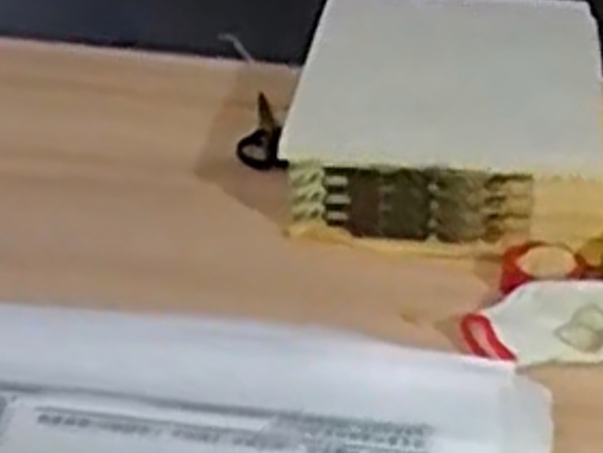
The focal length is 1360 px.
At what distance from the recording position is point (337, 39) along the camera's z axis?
1.222 metres

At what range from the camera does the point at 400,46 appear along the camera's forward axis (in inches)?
47.13

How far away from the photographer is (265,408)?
876 mm

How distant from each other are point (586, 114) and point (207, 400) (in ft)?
1.416

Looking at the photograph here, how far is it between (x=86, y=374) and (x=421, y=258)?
0.998 ft

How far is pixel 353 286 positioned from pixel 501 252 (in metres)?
0.127

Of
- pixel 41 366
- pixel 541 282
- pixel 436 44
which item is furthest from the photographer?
pixel 436 44

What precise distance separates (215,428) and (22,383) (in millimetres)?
134

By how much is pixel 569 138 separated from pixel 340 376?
1.022 ft

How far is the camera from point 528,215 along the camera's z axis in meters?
1.067

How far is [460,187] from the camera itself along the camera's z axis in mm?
1067

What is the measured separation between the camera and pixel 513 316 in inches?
38.37

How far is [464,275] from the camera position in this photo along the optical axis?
1057 mm

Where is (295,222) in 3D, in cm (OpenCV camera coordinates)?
(-0.5, -0.3, 109.4)

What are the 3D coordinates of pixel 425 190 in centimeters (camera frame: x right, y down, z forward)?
(9.8, -2.8, 107.2)

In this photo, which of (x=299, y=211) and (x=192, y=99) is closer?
(x=299, y=211)

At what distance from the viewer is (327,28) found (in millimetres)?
1249

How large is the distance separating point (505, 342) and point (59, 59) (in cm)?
57.2

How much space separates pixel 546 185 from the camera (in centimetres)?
105.9

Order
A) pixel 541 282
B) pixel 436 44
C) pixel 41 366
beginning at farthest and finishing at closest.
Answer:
pixel 436 44, pixel 541 282, pixel 41 366

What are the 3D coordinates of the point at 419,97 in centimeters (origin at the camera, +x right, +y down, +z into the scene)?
(9.8, -10.7, 114.0)

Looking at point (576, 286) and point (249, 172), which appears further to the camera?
point (249, 172)

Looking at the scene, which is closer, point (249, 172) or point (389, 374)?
point (389, 374)
